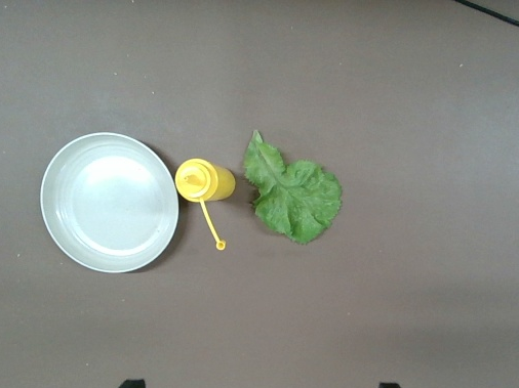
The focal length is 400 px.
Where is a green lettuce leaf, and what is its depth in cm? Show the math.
Position in the image: (300, 202)
Endpoints: (245, 170), (333, 218)
Apparent size = √((333 − 245)² + (218 − 170)²) = 100 px
Actual size ≈ 14.4 cm
Depth = focal length × actual size ÷ apparent size = 400 × 14.4 ÷ 100 = 57.6 cm
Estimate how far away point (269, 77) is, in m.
0.554
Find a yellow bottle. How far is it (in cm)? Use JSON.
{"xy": [203, 181], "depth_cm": 43.0}
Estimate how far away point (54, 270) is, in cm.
60.4
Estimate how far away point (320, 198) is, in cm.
56.9
